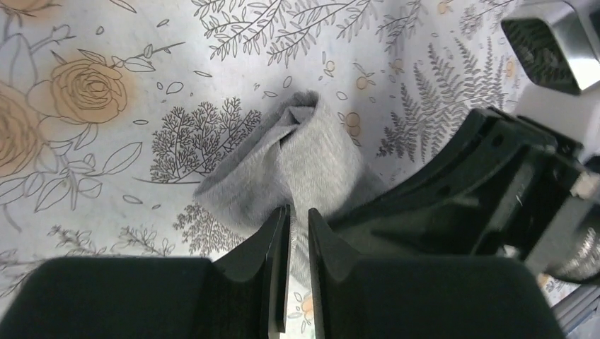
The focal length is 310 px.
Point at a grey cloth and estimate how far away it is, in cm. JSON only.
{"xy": [296, 165], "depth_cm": 16.5}
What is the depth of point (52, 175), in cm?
12.7
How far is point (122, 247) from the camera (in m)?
0.147
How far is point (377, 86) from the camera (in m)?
0.202
